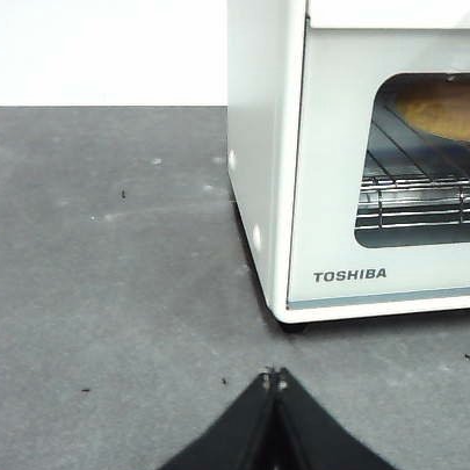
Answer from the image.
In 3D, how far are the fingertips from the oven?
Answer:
14.4 cm
